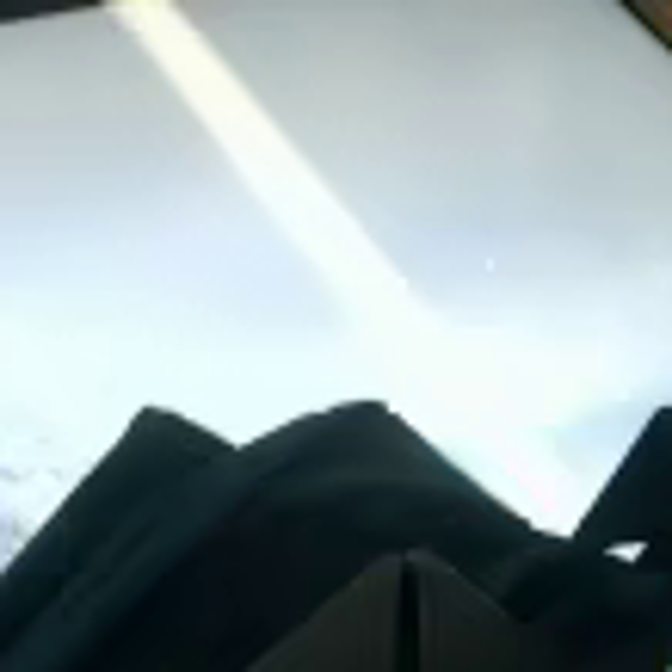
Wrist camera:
### How far does the camera sit from the spot at pixel x=422, y=132? Answer in a sentence.
It's about 1135mm away.

### How far does the camera sit from the spot at pixel x=650, y=274? Answer in a sentence.
It's about 1089mm away.

### How far does the camera sit from the spot at pixel x=514, y=27? Answer in a sentence.
It's about 1268mm away.

### How far does the camera sit from the spot at pixel x=527, y=188? Answer in a sentence.
It's about 1121mm away.

### How far does the camera sit from the spot at pixel x=33, y=403? Answer in a sentence.
It's about 860mm away.

### How far does the camera sit from the spot at pixel x=157, y=225? Answer in a sentence.
It's about 987mm away.

### What's the range from the camera to the spot at pixel x=490, y=200? Tell me briefly.
Looks like 1101mm.

### What's the straight distance from the spot at pixel x=33, y=403 over to the spot at pixel x=514, y=27? Tell me briefly.
approx 605mm

